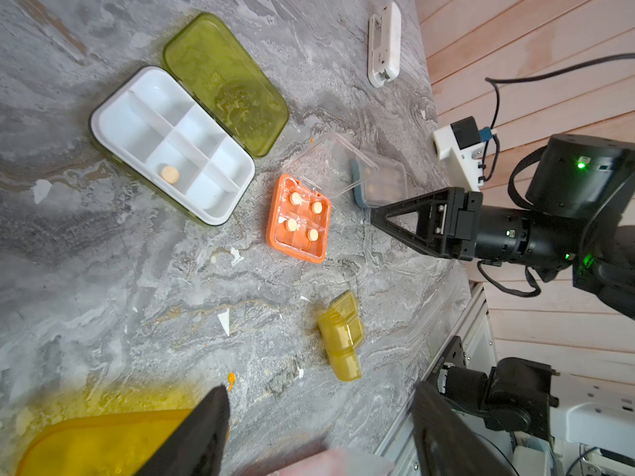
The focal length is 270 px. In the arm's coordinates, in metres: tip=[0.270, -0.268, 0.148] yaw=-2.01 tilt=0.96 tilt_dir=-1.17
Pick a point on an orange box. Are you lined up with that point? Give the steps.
Orange box: at (288, 242)
Spot straight below the gripper: (190, 346)
Gap right in the image ≈ 0.072 m
Gap up in the image ≈ 0.078 m
Image right, in the arm's axes = (cos(yaw), sin(yaw)) = (cos(-2.01), sin(-2.01)) = (-0.425, -0.905)
Image up, in the arm's axes = (-sin(yaw), cos(yaw)) = (0.905, -0.425)
Move = gap right × image right + gap up × image up = 0.072 × (-0.425, -0.905) + 0.078 × (0.905, -0.425) = (0.040, -0.098) m
Target = tip + move = (0.270, -0.268) + (0.040, -0.098) = (0.310, -0.366) m
Distance to move = √(0.040² + (-0.098)²) = 0.106 m
Lined up (within 0.02 m)? 0.106 ≥ 0.02, so no
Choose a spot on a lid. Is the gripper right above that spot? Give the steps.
Lid: at (206, 58)
Spot straight below the gripper: (190, 346)
Gap right in the image ≈ -0.009 m (measured in the arm's xy plane; from this camera angle, the point appears right of the landing spot)
Gap up in the image ≈ 0.210 m
Image right, in the arm's axes = (cos(yaw), sin(yaw)) = (cos(-2.01), sin(-2.01)) = (-0.425, -0.905)
Image up, in the arm's axes = (-sin(yaw), cos(yaw)) = (0.905, -0.425)
Move = gap right × image right + gap up × image up = -0.009 × (-0.425, -0.905) + 0.210 × (0.905, -0.425) = (0.194, -0.081) m
Target = tip + move = (0.270, -0.268) + (0.194, -0.081) = (0.464, -0.349) m
Distance to move = √(0.194² + (-0.081)²) = 0.210 m
Lined up (within 0.02 m)? 0.210 ≥ 0.02, so no
